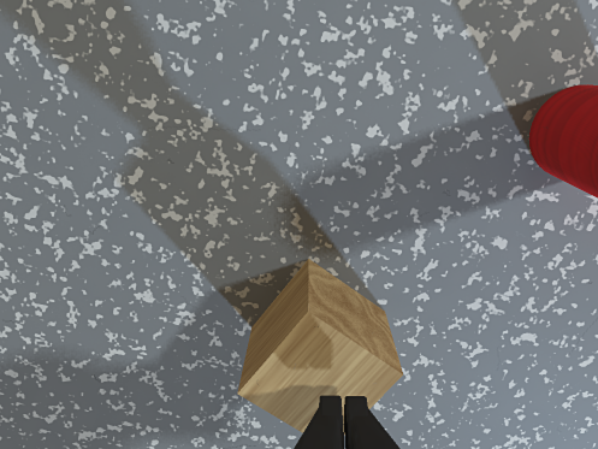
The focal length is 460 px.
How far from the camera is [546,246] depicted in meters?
0.167

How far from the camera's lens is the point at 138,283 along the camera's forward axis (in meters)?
0.176

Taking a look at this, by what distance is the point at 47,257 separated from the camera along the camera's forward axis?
0.568 ft

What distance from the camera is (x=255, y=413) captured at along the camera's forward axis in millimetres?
196

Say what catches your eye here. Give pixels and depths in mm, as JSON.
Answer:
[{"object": "cube", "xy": [318, 349], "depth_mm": 141}]

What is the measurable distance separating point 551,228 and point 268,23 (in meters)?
0.122

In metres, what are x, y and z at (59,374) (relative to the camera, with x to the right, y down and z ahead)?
(-0.097, 0.061, 0.192)

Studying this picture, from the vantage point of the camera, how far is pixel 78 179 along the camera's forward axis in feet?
0.533

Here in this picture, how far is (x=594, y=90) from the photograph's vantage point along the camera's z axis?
0.433 ft

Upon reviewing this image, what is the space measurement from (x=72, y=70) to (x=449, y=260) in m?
0.145

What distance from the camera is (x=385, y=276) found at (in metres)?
0.173

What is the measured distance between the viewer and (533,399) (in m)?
0.191

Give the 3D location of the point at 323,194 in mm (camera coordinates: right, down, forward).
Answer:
(9, -11, 162)
